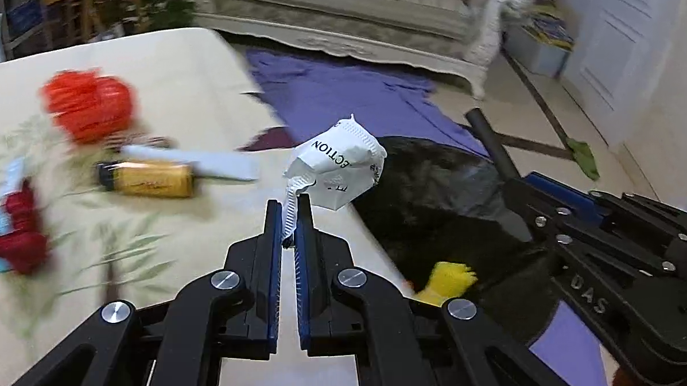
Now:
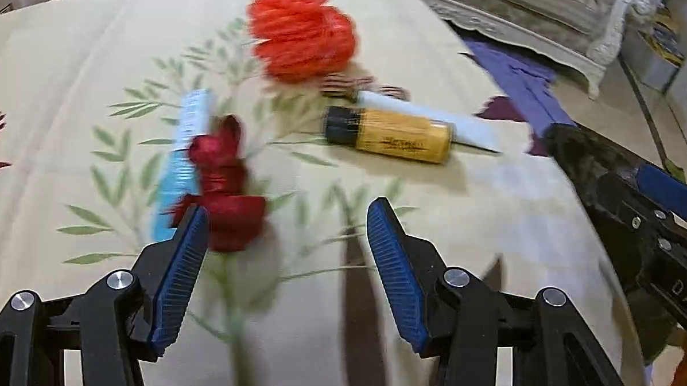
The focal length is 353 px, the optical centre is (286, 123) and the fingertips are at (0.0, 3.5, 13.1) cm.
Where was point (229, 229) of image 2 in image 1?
[21, 261]
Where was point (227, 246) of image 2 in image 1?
[23, 273]
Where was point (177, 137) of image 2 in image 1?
out of view
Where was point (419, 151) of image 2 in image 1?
[165, 189]
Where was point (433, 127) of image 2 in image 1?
[172, 168]
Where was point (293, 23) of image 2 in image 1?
[74, 96]
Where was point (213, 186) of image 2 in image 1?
[14, 231]
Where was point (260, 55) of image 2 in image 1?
[63, 125]
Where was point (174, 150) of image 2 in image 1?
out of view
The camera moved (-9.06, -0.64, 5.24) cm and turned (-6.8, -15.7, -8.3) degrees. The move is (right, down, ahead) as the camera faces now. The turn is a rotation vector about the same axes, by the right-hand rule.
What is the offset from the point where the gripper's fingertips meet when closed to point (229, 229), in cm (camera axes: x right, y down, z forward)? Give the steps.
Match in image 1: (21, 261)
Lens distortion: too large to triangulate
Depth by eye ≈ 14.1 cm
Right of the camera ≈ -2.4 cm
Down from the camera ≈ 4.4 cm
From the fingertips = (right, down, depth) - fingertips = (-2.4, 4.4, 14.1) - (0.0, 3.5, 13.1) = (-2.4, 0.9, 1.0) cm
If I closed now, would that point be between the fingertips? maybe
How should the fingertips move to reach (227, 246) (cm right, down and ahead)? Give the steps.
Match in image 1: (23, 273)
Lens distortion: too large to triangulate
Depth by eye ≈ 14.4 cm
Right of the camera ≈ -2.6 cm
Down from the camera ≈ 5.3 cm
From the fingertips = (right, down, depth) - fingertips = (-2.6, 5.3, 14.4) - (0.0, 3.5, 13.1) = (-2.6, 1.8, 1.3) cm
If I closed now, would that point be between the fingertips? no
